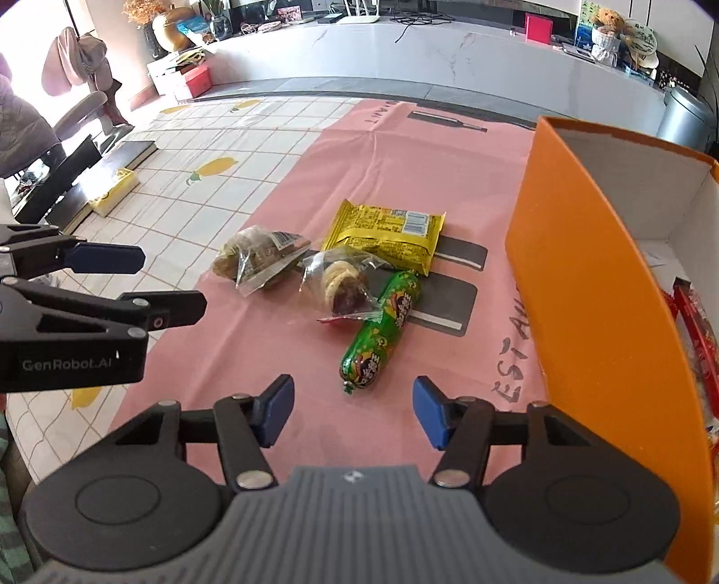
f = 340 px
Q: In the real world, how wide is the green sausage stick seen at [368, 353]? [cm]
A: 2 cm wide.
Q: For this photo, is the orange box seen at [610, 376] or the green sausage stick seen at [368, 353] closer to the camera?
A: That's the orange box.
